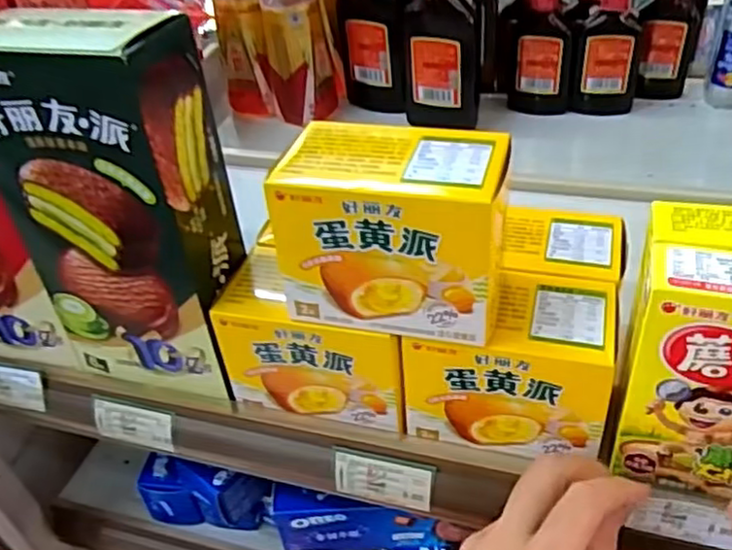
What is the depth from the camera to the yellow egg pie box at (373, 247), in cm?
34.5
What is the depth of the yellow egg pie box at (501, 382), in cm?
38.2
